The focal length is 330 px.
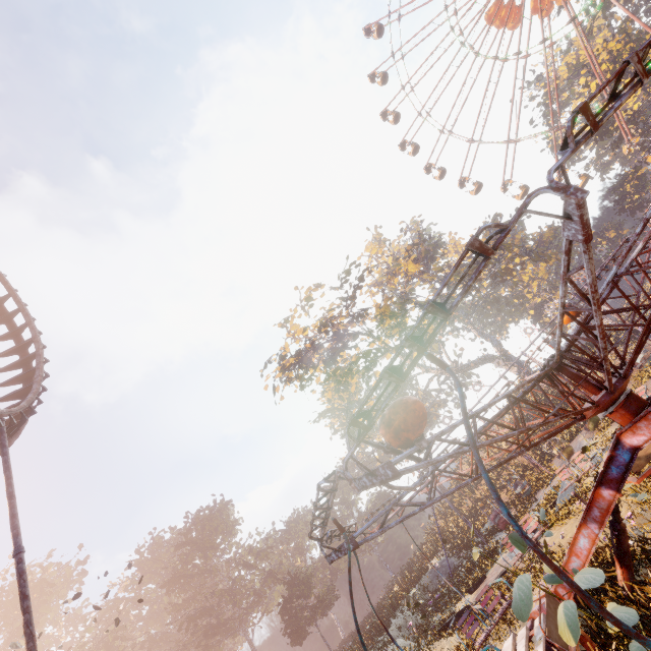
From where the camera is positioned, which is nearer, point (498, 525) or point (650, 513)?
point (650, 513)

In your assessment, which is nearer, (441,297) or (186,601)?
(441,297)

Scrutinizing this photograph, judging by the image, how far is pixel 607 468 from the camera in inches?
213

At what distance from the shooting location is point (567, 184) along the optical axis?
6.27 feet

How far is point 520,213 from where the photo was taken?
2043 millimetres

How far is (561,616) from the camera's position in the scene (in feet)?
13.2

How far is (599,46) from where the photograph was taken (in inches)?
2309

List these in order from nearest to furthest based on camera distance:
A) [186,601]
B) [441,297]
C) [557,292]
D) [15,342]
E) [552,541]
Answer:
[552,541], [15,342], [441,297], [186,601], [557,292]

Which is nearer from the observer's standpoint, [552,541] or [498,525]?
[552,541]

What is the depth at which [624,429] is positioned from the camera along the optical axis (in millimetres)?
5074

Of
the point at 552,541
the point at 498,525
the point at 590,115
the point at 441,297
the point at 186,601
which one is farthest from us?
the point at 186,601

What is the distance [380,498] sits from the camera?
5709 cm

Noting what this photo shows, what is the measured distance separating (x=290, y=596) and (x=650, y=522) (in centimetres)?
4086

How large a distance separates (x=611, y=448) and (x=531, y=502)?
19318mm

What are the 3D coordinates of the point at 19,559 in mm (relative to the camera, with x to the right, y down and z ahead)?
(-6603, 5065, 7031)

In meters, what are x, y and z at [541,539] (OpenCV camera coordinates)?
(8.17, 8.09, 12.30)

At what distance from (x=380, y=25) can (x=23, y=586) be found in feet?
199

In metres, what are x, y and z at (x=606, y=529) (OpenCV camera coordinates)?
(7.51, 5.45, 8.70)

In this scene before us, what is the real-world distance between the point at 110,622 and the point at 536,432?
248 ft

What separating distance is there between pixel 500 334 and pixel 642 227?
236ft

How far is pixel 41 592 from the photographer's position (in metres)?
44.0

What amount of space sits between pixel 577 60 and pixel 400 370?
287 feet

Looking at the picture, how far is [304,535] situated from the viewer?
60156 millimetres
